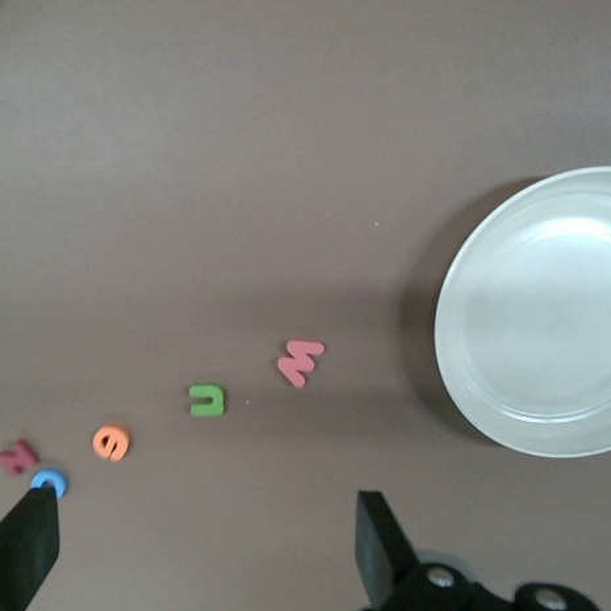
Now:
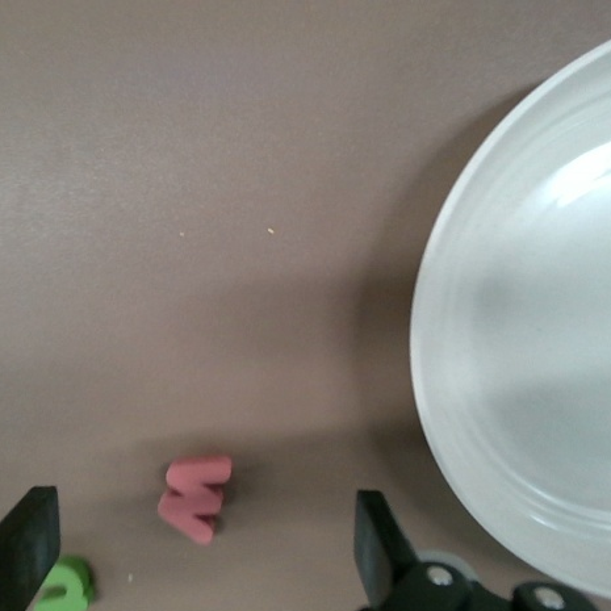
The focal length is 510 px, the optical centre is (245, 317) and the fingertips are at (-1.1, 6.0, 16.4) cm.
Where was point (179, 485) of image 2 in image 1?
[293, 351]
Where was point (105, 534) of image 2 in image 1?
[240, 373]
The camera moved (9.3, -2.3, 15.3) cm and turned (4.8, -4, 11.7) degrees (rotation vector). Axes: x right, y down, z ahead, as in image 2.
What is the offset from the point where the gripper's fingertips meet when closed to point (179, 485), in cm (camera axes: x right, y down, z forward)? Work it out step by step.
Match in image 1: (293, 351)
Lens distortion: small
With the camera's turn undone = (293, 351) rotated by (-4.8, 4, -11.7) degrees = (340, 380)
Disparity in x = 340 - 179 = 161 px
Pixels from centre = 340 - 245 = 95 px
Depth = (focal length * move right - pixels from centre * move ahead) / disparity = (510 * 9.3 - 95 * 15.3) / 161 = (4743 - 1453.5) / 161 = 3289.5 / 161 = 20.4 cm
Right of the camera = (x - centre x) * depth / focal length = (179 - 245) * 20.4 / 510 = -2.6 cm
Down from the camera = (y - centre y) * depth / focal length = (485 - 317) * 20.4 / 510 = 6.7 cm
Offset = (right, down, depth) - fingertips = (-2.6, 6.7, 20.4) - (-1.1, 6.0, 16.4) = (-1.5, 0.7, 4.0) cm
Between the fingers? no
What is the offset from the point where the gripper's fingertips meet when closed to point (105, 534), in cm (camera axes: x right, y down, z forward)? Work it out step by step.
Match in image 1: (240, 373)
Lens distortion: small
With the camera's turn undone = (240, 373) rotated by (-4.8, 4, -11.7) degrees = (292, 413)
Disparity in x = 292 - 105 = 187 px
Pixels from centre = 292 - 245 = 47 px
Depth = (focal length * move right - pixels from centre * move ahead) / disparity = (510 * 9.3 - 47 * 15.3) / 187 = (4743 - 719.1) / 187 = 4023.9 / 187 = 21.5 cm
Right of the camera = (x - centre x) * depth / focal length = (105 - 245) * 21.5 / 510 = -5.9 cm
Down from the camera = (y - centre y) * depth / focal length = (534 - 317) * 21.5 / 510 = 9.1 cm
Offset = (right, down, depth) - fingertips = (-5.9, 9.1, 21.5) - (-1.1, 6.0, 16.4) = (-4.8, 3.1, 5.1) cm
Between the fingers? no
